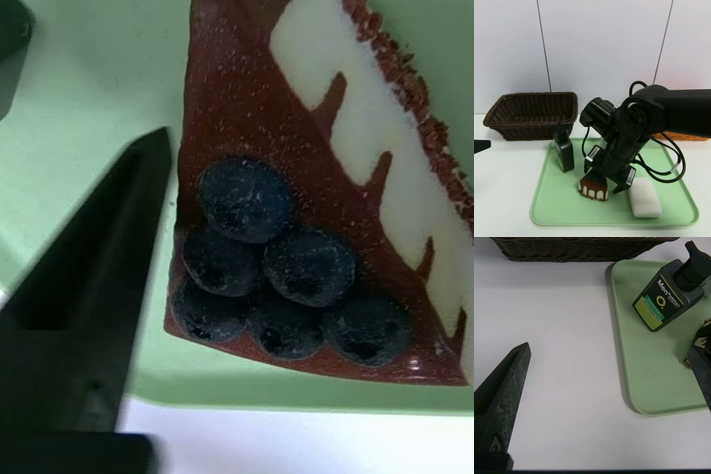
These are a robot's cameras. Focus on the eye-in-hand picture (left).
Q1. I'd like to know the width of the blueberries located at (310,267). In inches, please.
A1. 0.6 inches

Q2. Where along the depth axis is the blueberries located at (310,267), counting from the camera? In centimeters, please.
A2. 9.6 centimeters

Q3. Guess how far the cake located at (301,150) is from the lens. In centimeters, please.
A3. 8.9 centimeters

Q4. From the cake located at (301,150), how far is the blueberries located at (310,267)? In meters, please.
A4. 0.020 meters

